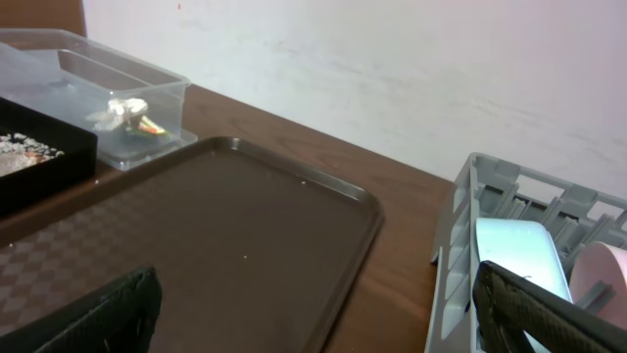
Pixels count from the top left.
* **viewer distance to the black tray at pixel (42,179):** 33 centimeters
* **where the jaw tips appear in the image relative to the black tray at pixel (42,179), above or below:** below
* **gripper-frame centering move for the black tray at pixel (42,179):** 29 centimeters left, 7 centimeters down
